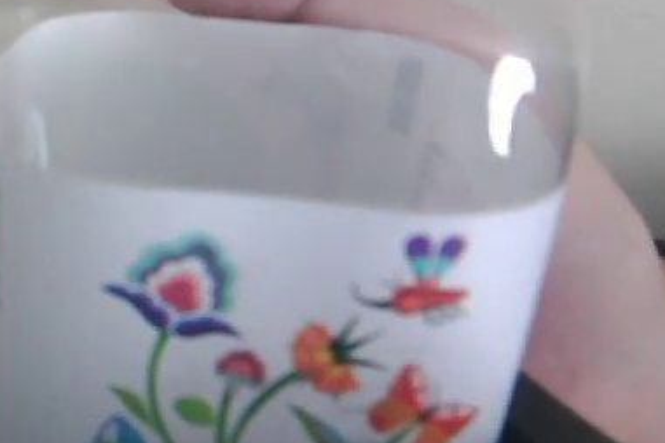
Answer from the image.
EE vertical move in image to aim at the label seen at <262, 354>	up
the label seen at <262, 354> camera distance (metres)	0.072
